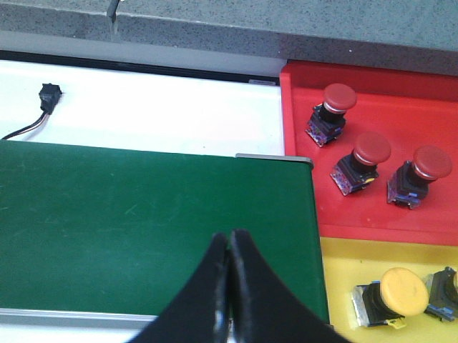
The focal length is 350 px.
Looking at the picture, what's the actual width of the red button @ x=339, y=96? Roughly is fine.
0.03 m
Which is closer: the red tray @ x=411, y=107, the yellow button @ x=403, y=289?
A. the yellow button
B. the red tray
A
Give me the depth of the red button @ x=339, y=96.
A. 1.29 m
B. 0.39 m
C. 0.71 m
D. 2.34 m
B
